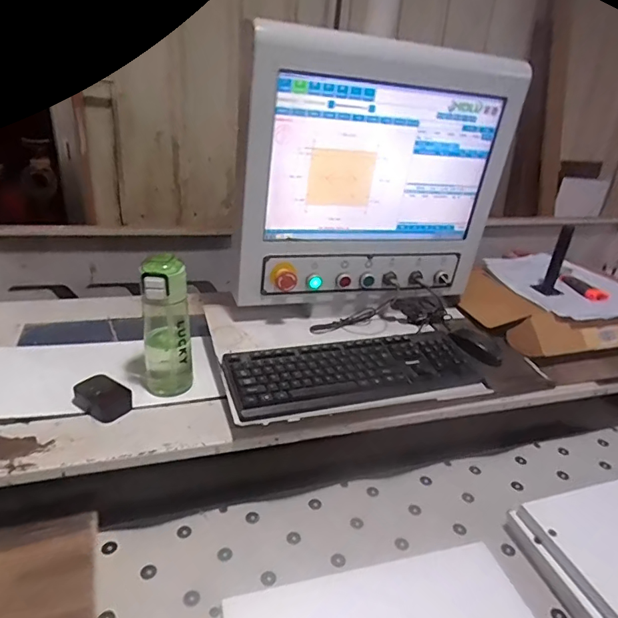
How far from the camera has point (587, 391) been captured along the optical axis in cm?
91.6

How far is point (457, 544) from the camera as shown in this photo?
707 mm

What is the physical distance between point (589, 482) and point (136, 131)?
1.708 metres

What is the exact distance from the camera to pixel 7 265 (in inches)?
49.05

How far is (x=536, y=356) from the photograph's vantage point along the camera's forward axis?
0.942 m

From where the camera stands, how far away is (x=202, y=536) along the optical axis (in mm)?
681

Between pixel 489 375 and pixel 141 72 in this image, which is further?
pixel 141 72

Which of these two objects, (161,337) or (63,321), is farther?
(63,321)

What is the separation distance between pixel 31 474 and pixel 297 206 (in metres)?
0.551

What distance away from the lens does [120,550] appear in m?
0.653

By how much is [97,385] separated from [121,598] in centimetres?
29.1

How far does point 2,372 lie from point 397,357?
64.4 cm

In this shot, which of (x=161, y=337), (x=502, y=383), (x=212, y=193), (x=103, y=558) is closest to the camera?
(x=103, y=558)

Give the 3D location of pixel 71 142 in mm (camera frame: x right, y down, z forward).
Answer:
(-729, -510, 1471)

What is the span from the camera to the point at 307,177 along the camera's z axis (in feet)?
2.639

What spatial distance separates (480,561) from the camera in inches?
26.27

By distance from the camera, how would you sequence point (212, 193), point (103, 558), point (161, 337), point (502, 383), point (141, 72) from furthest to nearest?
point (212, 193) > point (141, 72) > point (502, 383) > point (161, 337) > point (103, 558)

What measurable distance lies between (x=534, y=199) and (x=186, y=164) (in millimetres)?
1636

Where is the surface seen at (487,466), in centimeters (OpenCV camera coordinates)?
(31.8, 28.0, 85.5)

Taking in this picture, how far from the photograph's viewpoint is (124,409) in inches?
28.37

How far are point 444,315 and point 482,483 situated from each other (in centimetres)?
33.9

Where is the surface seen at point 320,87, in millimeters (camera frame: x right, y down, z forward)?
(18, -335, 727)

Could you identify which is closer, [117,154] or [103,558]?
[103,558]
